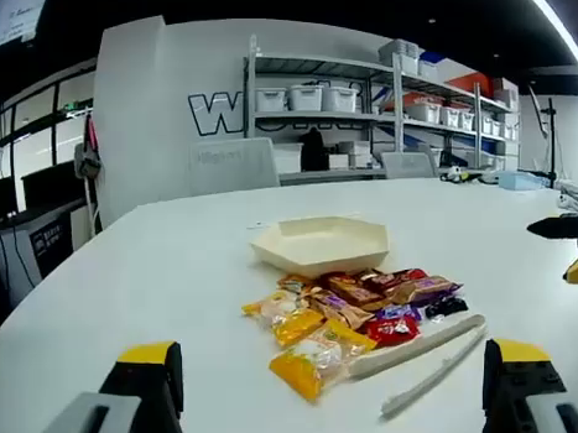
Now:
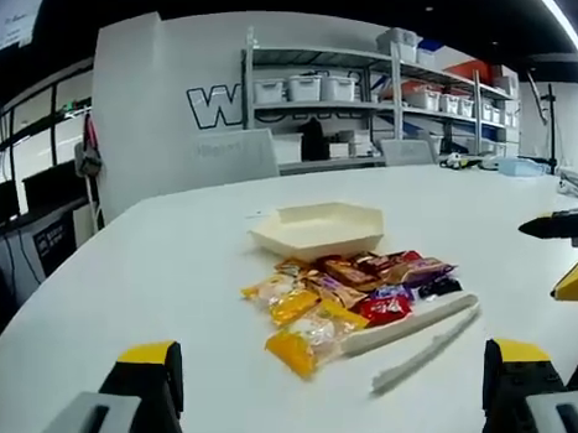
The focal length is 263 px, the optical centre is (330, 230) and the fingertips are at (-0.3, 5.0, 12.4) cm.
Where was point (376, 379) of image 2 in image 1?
[386, 404]
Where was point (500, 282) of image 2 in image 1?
[506, 298]
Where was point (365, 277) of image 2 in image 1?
[371, 296]
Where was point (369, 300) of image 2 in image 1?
[375, 320]
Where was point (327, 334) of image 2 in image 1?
[335, 357]
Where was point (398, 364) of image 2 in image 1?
[408, 389]
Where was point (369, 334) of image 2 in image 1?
[377, 357]
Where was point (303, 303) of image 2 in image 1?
[308, 323]
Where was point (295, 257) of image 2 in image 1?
[298, 273]
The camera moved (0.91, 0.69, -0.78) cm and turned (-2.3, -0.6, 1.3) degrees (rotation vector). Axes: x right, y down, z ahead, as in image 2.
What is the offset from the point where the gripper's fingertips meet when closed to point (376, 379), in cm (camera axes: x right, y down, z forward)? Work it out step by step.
Same point in image 1: (386, 404)
Lens distortion: too large to triangulate
Estimated depth ≈ 15.4 cm
Right of the camera ≈ 3.1 cm
Down from the camera ≈ 10.0 cm
Offset = (right, down, depth) - fingertips = (3.1, 10.0, 15.4) - (-0.3, 5.0, 12.4) = (3.4, 5.0, 3.0) cm
Is that point where the fingertips would close? no
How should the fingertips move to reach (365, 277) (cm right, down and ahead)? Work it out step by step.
Same point in image 1: (371, 296)
Lens distortion: small
Corrected for the turn = (371, 296) rotated by (2.3, 0.6, -1.3) degrees = (375, 284)
Shift in x = 375 - 365 = 10 px
Pixels from centre = 375 - 330 = 45 px
Depth = (focal length * move right - pixels from centre * move ahead) / shift = (263 * 0.91 - 45 * (-0.78)) / 10 = (239.33 - (-35.1)) / 10 = 274.43 / 10 = 27.4 cm
Right of the camera = (x - centre x) * depth / focal length = (365 - 330) * 27.4 / 263 = 3.6 cm
Down from the camera = (y - centre y) * depth / focal length = (277 - 230) * 27.4 / 263 = 4.9 cm
Offset = (right, down, depth) - fingertips = (3.6, 4.9, 27.4) - (-0.3, 5.0, 12.4) = (3.9, -0.1, 15.0) cm
Is that point where the fingertips would close? no
